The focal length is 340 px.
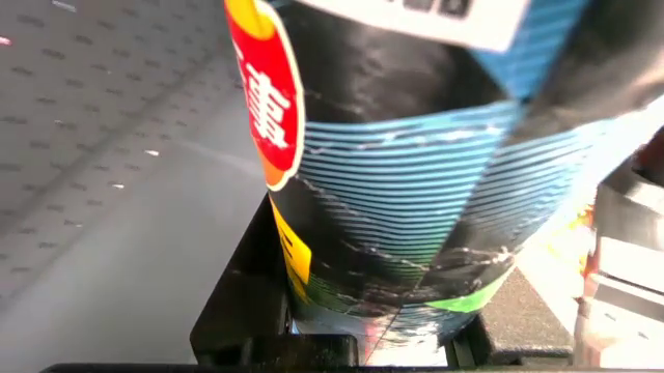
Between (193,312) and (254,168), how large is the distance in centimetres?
14.7

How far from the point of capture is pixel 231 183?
0.33 metres

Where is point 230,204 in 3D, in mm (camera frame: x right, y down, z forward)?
(-91, 12, 311)

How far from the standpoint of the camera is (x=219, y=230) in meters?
0.29

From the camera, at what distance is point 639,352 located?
34.6 centimetres

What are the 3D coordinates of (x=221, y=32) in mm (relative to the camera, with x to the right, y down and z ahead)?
(-102, -149, 315)

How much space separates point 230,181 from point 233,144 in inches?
1.91

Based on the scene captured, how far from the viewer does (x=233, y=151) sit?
1.142 feet

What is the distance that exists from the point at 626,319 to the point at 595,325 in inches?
1.42

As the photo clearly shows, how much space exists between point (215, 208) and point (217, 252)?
0.04 m

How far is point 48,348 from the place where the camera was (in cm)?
22.4

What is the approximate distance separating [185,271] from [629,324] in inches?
18.09

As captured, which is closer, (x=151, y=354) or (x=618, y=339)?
(x=151, y=354)

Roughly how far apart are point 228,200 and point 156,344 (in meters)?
0.13

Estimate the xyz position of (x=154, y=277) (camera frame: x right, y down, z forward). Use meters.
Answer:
(-0.137, 0.067, 0.262)

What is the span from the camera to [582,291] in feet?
1.29

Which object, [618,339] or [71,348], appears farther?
[618,339]

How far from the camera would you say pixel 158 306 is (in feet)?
0.82

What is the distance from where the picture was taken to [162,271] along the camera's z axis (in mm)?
266

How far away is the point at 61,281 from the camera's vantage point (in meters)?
0.25
